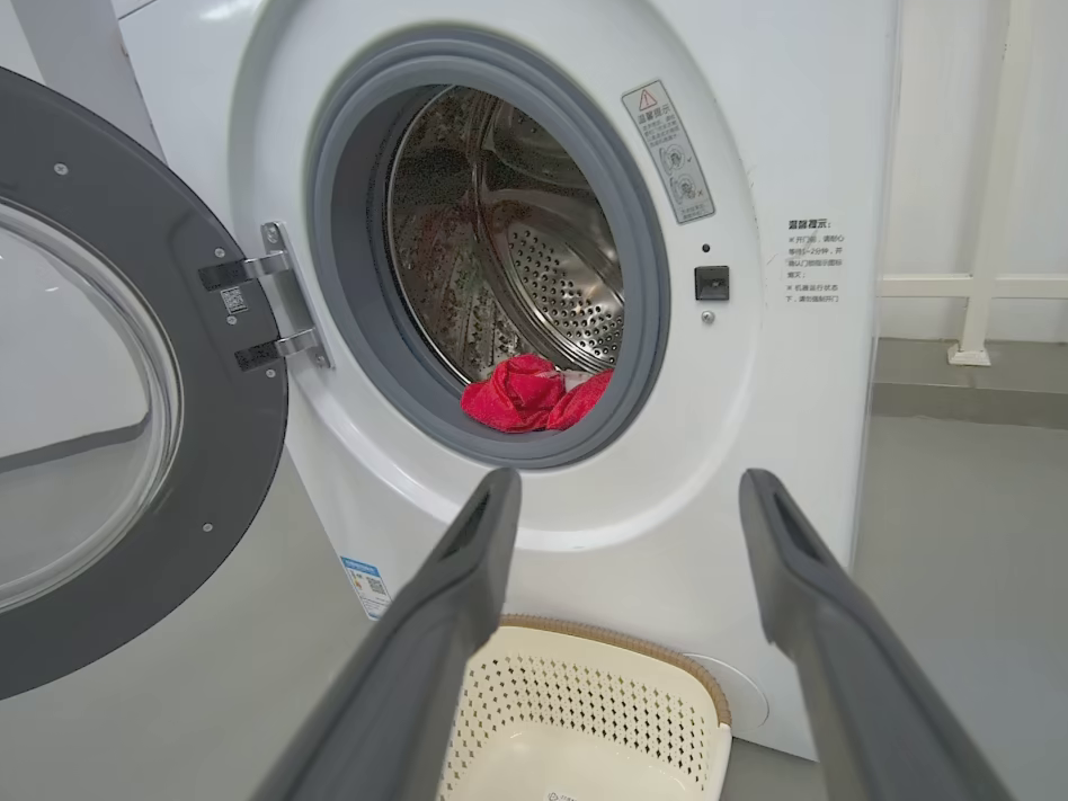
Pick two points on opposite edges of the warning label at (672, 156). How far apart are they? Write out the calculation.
Real size ≈ 8.2 cm
Edges: (640, 87), (701, 219)
Apparent size = √((701 − 640)² + (219 − 87)²) = 145 px
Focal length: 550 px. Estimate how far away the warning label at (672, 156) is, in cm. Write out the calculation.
Depth = focal length × real size ÷ apparent size = 550 × 8.2 ÷ 145 = 31.1 cm
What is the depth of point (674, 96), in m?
0.305
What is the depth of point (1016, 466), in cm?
82.8
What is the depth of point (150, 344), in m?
0.410
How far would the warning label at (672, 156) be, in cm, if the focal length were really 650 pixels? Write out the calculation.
Depth = focal length × real size ÷ apparent size = 650 × 8.2 ÷ 145 = 36.8 cm
